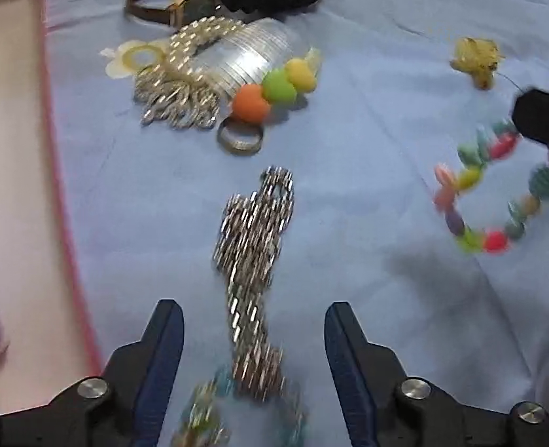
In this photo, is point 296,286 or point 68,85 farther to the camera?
point 68,85

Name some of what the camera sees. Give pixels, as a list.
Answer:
- blurred silver chain necklace [252,263]

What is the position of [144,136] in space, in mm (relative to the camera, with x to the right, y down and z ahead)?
(-63, -42, 184)

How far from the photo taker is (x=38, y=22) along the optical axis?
206 millimetres

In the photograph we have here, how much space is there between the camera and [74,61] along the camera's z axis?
0.198 meters

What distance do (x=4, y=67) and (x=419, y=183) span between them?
0.807 ft

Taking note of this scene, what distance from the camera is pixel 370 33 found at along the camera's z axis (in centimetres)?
26.4

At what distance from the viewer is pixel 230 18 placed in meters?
0.242

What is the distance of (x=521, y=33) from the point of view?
341 mm

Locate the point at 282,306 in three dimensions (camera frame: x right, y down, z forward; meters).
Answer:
(0.003, 0.033, 0.159)

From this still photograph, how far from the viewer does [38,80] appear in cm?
18.6

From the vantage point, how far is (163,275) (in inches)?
6.11

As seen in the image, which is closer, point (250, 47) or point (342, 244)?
point (342, 244)

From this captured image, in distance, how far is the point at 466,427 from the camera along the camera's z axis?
2.61 inches

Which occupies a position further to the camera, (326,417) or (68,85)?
(68,85)

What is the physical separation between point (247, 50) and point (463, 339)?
7.32 inches

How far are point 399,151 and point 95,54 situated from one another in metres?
0.183

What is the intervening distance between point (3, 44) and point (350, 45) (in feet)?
0.752
